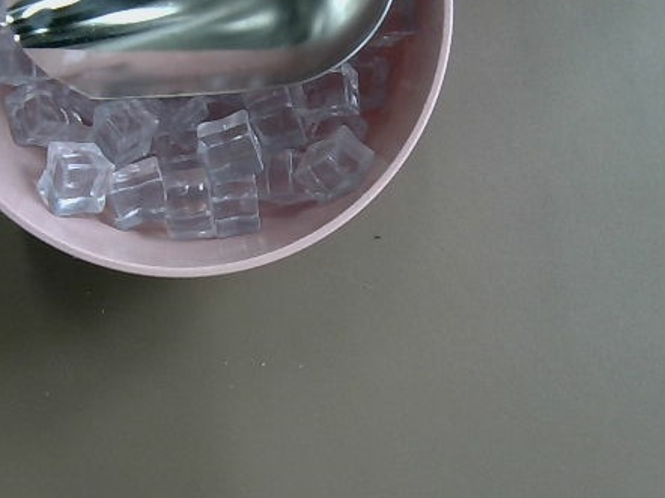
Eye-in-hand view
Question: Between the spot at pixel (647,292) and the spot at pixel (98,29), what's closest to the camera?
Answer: the spot at pixel (98,29)

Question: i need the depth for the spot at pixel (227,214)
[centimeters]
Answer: approx. 29.7 cm

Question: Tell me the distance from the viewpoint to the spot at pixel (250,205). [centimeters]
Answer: approx. 29.8 cm

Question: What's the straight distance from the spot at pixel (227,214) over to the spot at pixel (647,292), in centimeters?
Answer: approx. 21.6 cm

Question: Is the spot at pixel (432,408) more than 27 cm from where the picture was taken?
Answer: yes

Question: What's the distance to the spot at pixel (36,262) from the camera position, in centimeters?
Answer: approx. 34.0 cm

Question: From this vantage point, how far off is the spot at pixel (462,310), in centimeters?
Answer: approx. 35.4 cm

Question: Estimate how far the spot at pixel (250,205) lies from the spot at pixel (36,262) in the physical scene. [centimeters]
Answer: approx. 12.3 cm

